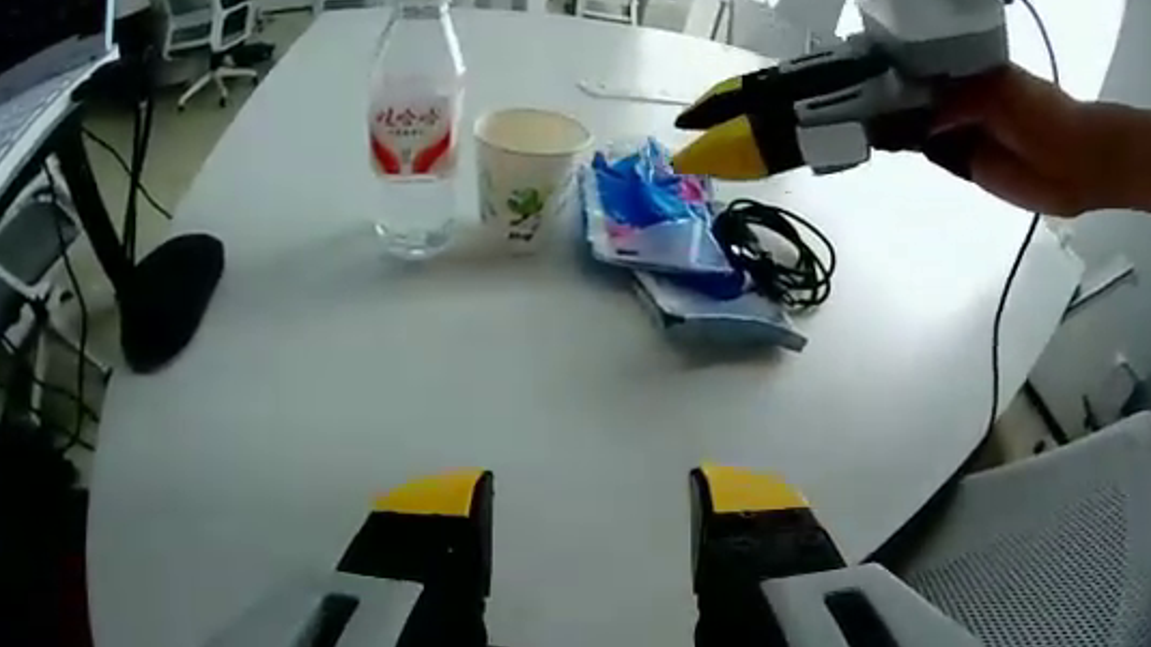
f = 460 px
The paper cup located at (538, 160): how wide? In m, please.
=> 0.056m.
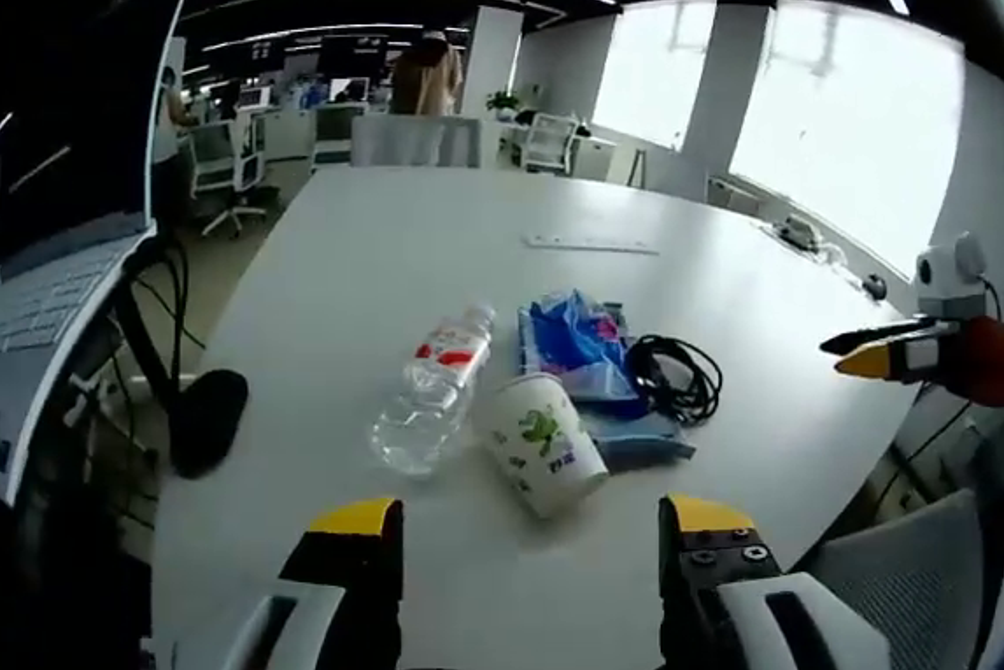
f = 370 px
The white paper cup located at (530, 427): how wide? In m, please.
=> 0.058m.
